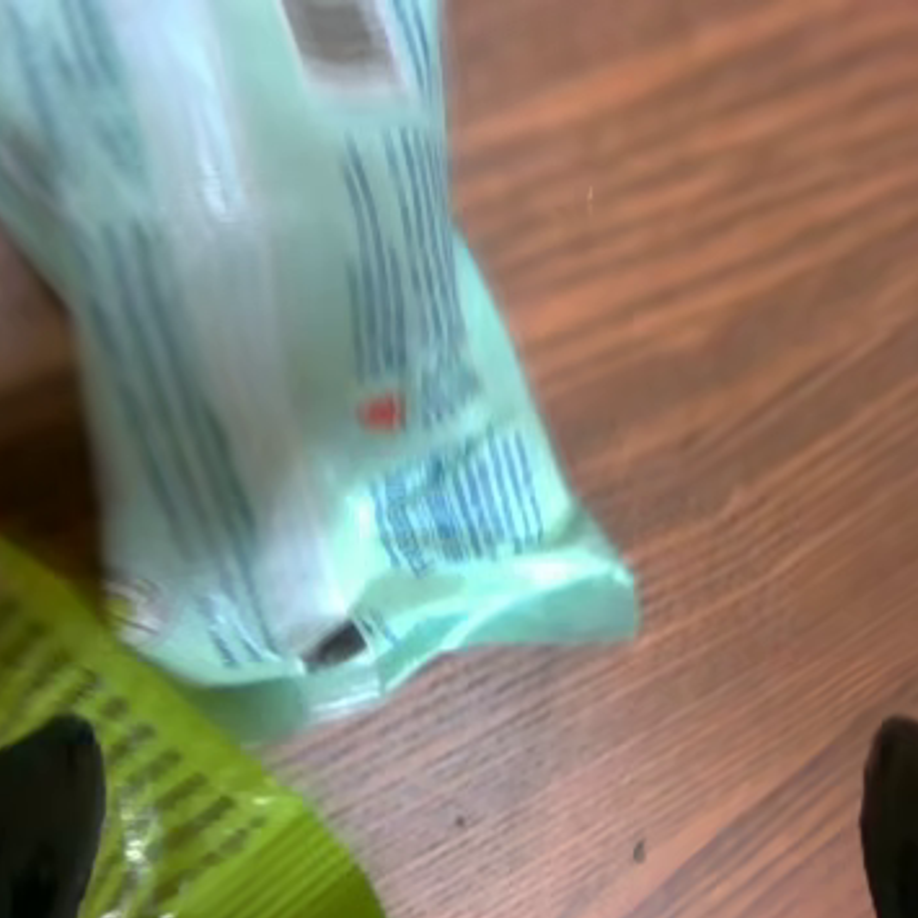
| end effector line-up move for the pale mint packet (millimetres; use signs: + is right and down) | (-31, -64) |
